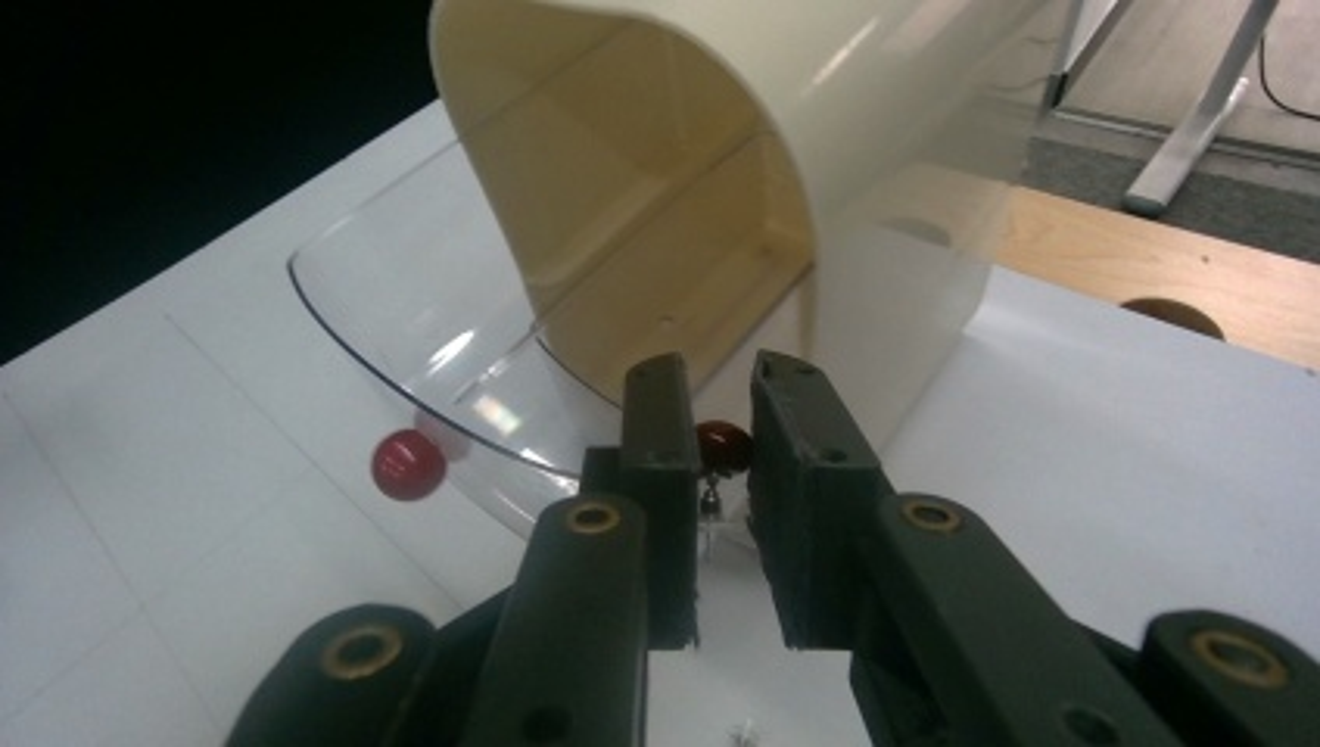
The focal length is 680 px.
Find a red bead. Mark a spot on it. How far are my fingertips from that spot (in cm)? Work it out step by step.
Where the fingertips would meet: pixel (712, 412), depth ≈ 11.2 cm
Red bead: pixel (409, 465), depth ≈ 15.6 cm
Ahead = object depth - fingertip depth = 15.6 - 11.2 = 4.4 cm
Right of the fingertips ≈ -6.6 cm
Down from the fingertips ≈ 1.5 cm
Straight-line distance = √(ahead² + right² + down²) = √(4.4² + (-6.6)² + 1.5²) = 8.1 cm
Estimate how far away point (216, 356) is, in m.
0.41
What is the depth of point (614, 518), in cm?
7.0
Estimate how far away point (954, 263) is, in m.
0.24
